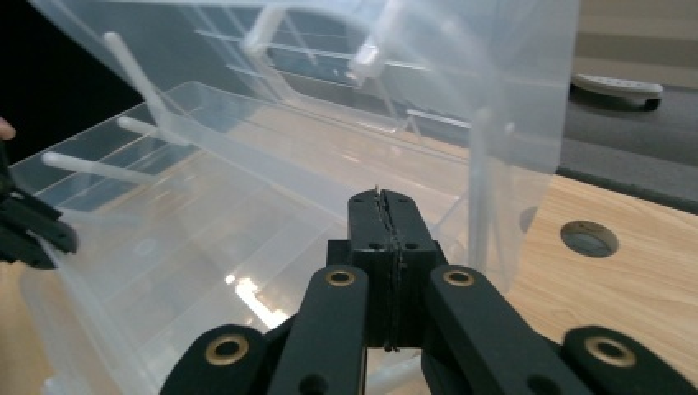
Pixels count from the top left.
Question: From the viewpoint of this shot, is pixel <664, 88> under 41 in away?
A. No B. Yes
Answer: A

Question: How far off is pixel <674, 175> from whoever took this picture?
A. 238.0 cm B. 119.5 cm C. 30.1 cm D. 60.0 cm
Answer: B

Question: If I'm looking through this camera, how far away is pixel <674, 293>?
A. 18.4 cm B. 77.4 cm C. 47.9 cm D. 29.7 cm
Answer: D

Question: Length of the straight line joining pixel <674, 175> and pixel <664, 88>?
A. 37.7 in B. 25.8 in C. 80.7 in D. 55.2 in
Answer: B

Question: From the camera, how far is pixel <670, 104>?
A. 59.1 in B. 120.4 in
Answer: A

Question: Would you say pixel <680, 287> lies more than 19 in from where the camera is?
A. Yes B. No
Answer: B

